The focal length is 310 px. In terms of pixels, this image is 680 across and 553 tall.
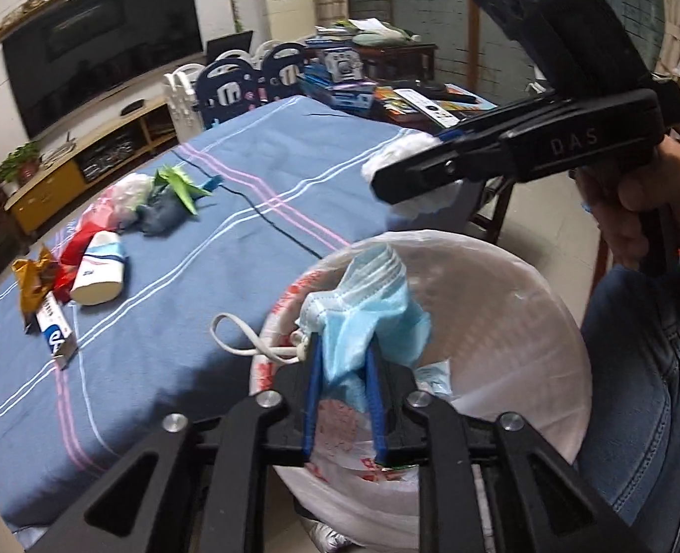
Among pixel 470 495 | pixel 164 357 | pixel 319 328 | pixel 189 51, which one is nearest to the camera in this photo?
pixel 470 495

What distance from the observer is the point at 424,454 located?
0.067 meters

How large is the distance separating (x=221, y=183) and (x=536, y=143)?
45.7 centimetres

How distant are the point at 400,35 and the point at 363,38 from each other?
0.186 m

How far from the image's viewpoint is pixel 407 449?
0.067 m

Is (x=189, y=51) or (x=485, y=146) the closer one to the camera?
(x=485, y=146)

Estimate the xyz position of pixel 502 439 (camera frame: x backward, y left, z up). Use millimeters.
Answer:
(-62, -42, -42)

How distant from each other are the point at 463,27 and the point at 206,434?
266.9cm

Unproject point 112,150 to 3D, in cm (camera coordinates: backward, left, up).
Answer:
(-161.4, 165.0, 89.3)

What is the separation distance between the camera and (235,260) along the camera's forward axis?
31.5 centimetres

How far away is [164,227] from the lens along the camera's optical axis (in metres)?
0.371

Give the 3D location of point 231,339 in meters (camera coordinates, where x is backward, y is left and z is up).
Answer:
(-0.255, 0.095, -0.056)

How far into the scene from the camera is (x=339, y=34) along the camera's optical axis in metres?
1.144

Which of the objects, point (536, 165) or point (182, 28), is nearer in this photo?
point (536, 165)

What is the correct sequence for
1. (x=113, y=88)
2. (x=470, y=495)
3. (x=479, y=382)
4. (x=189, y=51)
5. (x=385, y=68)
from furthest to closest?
(x=189, y=51) → (x=113, y=88) → (x=385, y=68) → (x=479, y=382) → (x=470, y=495)

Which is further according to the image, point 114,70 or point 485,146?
point 114,70

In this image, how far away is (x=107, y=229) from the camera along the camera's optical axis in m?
0.360

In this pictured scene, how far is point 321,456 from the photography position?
243 mm

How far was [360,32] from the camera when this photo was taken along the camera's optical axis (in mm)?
1096

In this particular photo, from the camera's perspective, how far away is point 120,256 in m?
0.308

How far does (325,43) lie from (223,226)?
139.6 centimetres

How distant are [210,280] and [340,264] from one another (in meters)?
0.137

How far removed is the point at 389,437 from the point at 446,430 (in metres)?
0.015
